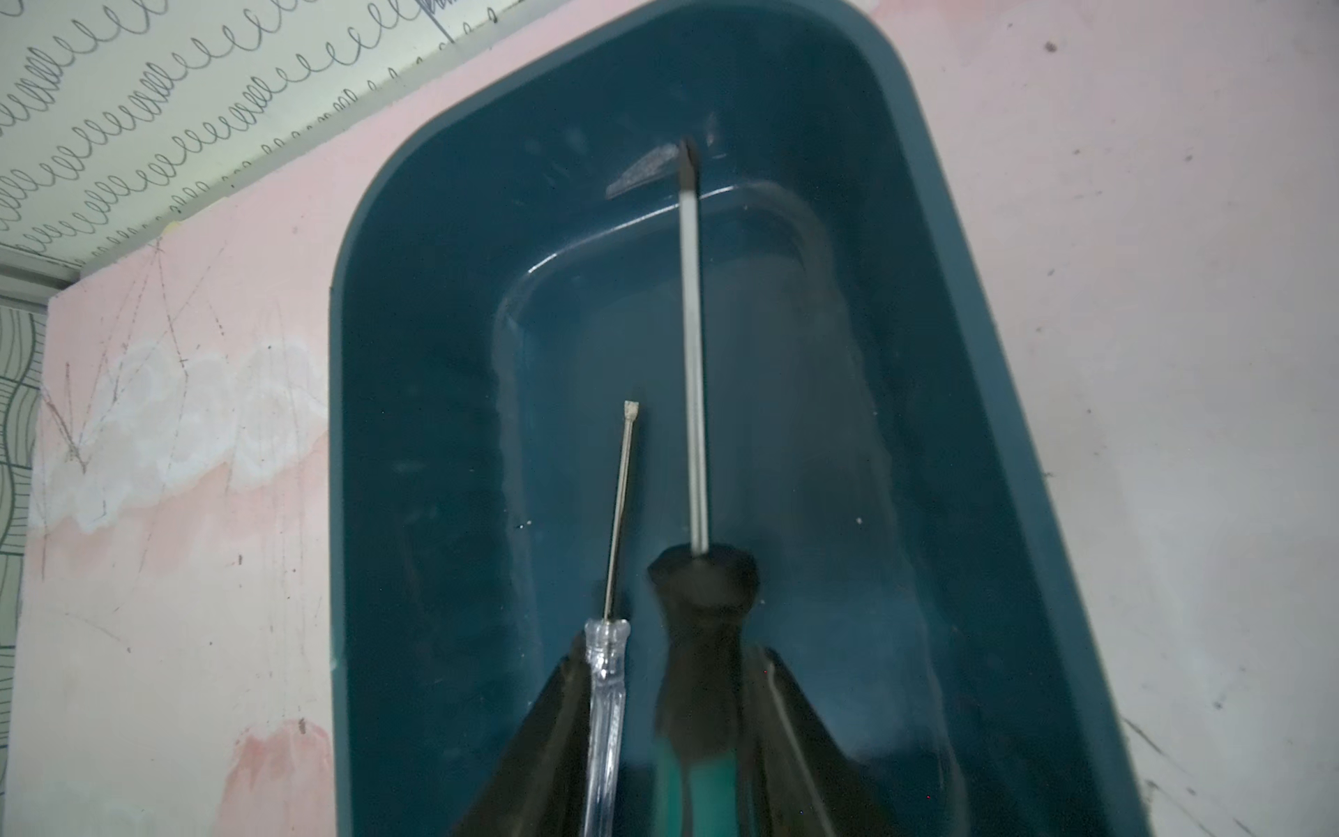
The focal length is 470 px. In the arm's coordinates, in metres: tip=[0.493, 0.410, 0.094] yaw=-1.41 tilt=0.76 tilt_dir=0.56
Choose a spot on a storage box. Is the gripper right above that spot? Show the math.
Storage box: pixel (406, 436)
Going straight down, the gripper lands at: (733, 617)
Gap right in the image ≈ -0.096 m
Gap up in the image ≈ 0.053 m
Image right, in the arm's axes = (cos(yaw), sin(yaw)) = (cos(-1.41), sin(-1.41)) = (0.160, -0.987)
Image up, in the arm's axes = (-sin(yaw), cos(yaw)) = (0.987, 0.160)
Move = gap right · image right + gap up · image up = -0.096 · (0.160, -0.987) + 0.053 · (0.987, 0.160) = (0.037, 0.103) m
Goal = tip + move = (0.493, 0.410) + (0.037, 0.103) = (0.530, 0.513) m
Length of the move = √(0.037² + 0.103²) = 0.109 m
Lined up (within 0.02 m)? 0.109 ≥ 0.02, so no
